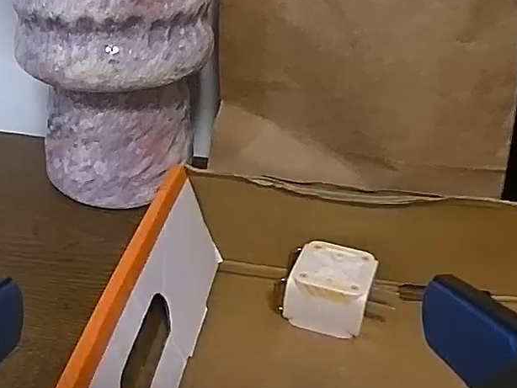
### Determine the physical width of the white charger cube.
Approx. 4.3 cm

